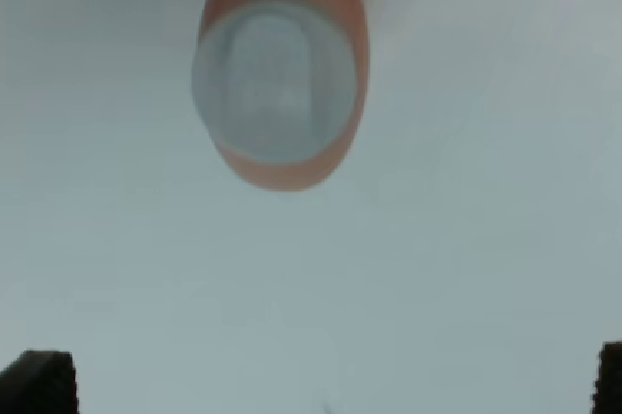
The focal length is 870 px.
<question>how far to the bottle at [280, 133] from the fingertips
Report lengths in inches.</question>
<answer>2.7 in</answer>
